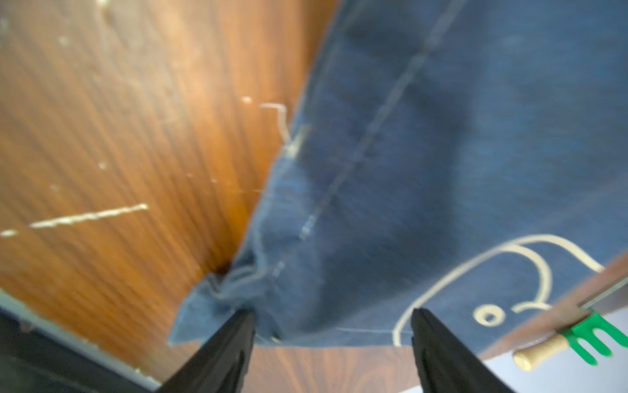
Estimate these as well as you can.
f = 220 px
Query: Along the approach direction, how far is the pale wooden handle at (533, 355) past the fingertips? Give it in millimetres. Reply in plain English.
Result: The axial distance from the jaws to the pale wooden handle at (533, 355) is 122mm.
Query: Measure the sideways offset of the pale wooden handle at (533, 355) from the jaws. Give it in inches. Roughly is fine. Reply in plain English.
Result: Lining my fingers up with the pale wooden handle at (533, 355) takes a sideways move of 12in right.
